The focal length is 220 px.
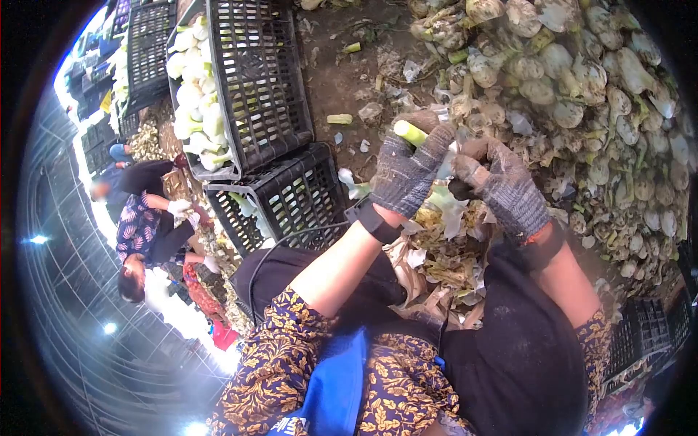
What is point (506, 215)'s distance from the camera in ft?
0.610

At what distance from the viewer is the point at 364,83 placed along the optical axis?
1.262 feet

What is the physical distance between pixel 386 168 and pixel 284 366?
23.0 cm

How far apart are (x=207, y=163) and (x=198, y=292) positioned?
2.212 m

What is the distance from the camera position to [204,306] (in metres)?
2.039

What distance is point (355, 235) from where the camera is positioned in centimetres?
25.0

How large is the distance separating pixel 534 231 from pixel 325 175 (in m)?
0.449

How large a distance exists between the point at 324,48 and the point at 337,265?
0.458 metres

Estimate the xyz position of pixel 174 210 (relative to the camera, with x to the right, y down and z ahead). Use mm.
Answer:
(-982, -78, 845)

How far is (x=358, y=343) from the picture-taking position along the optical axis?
206 mm

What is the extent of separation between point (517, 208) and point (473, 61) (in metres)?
0.218

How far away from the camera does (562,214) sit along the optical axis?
0.311m

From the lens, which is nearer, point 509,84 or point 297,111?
point 509,84

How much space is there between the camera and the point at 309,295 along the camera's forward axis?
9.69 inches

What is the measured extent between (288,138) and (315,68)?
0.181 m

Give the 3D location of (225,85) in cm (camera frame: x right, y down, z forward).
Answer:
(-23.8, -23.8, 27.1)

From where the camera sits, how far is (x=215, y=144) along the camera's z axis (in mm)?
389

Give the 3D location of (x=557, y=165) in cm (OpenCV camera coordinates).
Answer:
(34.1, -10.5, 27.7)

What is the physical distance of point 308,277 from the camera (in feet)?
0.842
